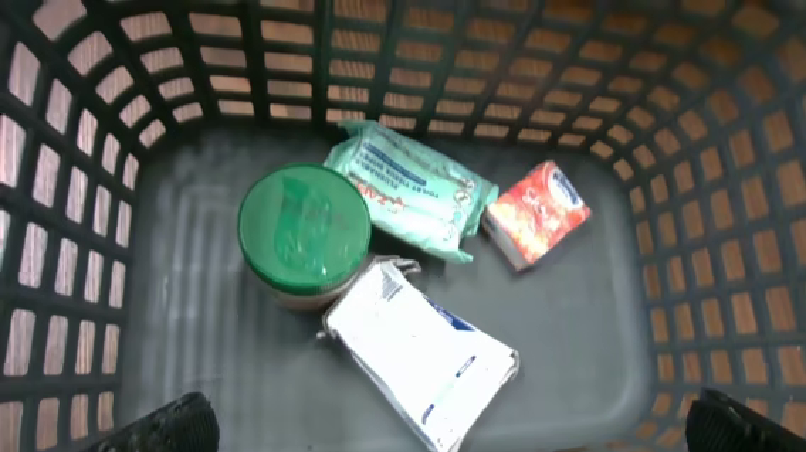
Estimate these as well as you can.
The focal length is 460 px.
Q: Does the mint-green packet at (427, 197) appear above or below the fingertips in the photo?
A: Above
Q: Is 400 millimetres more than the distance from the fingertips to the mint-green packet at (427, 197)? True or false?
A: True
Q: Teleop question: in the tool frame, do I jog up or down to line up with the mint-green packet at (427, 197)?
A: Down
